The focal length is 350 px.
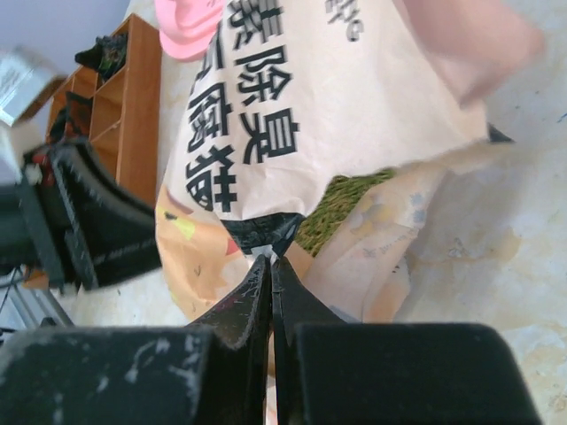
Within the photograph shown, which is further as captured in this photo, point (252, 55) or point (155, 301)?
point (155, 301)

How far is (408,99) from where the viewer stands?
11.9 centimetres

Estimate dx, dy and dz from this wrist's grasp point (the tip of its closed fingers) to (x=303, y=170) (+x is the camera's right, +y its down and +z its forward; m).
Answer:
(0.011, -0.037, -0.017)

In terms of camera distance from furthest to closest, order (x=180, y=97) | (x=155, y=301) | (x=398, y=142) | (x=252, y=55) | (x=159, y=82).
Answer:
(x=159, y=82) → (x=180, y=97) → (x=155, y=301) → (x=252, y=55) → (x=398, y=142)

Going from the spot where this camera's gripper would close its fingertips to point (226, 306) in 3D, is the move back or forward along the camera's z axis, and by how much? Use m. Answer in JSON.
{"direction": "back", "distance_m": 0.059}

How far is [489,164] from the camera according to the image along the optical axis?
0.212m

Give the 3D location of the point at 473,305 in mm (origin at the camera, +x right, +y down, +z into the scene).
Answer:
(111, 53, 201)

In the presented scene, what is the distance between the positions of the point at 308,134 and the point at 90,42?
2.301ft

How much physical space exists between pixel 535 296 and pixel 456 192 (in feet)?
0.238

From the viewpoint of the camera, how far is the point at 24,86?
0.654ft

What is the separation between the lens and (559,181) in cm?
19.0

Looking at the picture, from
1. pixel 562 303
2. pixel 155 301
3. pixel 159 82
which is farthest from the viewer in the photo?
pixel 159 82

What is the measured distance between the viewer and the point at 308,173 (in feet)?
0.431

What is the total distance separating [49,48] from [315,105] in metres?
0.685

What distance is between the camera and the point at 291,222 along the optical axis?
0.130m

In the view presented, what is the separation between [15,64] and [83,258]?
0.122 meters

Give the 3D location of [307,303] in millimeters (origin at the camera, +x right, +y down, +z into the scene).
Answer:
(7, 23, 93)

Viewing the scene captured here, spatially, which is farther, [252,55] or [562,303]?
[562,303]

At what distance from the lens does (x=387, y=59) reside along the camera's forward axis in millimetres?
121

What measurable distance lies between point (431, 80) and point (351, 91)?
0.027 metres

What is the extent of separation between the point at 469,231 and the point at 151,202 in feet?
1.136

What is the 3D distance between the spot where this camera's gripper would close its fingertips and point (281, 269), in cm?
2.6

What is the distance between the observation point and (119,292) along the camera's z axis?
43.3 cm

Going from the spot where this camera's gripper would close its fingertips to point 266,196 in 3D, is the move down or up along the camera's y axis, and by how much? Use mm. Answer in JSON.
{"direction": "up", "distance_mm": 27}

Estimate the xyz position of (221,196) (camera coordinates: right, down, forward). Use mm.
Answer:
(-24, -7, 135)

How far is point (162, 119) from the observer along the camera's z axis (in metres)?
0.460
